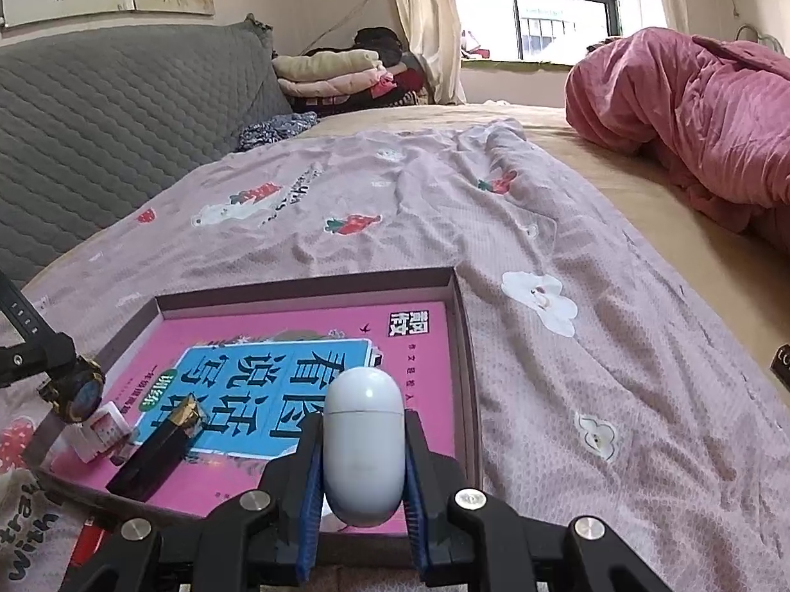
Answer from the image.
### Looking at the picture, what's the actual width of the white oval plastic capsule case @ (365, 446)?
about 0.020 metres

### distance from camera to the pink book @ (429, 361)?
about 0.270 metres

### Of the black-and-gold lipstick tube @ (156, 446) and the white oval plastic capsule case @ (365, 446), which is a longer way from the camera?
the black-and-gold lipstick tube

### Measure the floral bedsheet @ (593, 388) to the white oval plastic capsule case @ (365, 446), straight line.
about 0.201 metres

